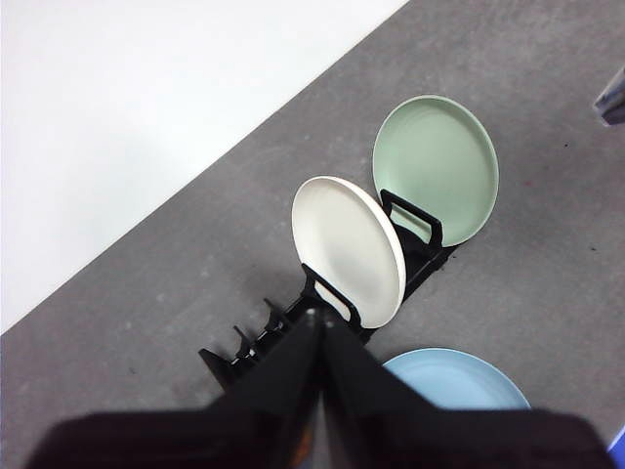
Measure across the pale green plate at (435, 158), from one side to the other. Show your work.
Physical span ≈ 14.4 cm
Edges: (410, 201), (477, 119)
Apparent span = sqrt((477 - 410)^2 + (201 - 119)^2) = 106 px
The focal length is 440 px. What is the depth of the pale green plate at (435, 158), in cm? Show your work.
Depth = focal length * physical span / apparent span = 440 * 14.4 / 106 = 59.8 cm
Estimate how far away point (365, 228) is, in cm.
52.3
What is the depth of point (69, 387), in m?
0.68
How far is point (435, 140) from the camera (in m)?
0.59
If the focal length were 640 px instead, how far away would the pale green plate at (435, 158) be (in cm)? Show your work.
Depth = focal length * physical span / apparent span = 640 * 14.4 / 106 = 86.9 cm
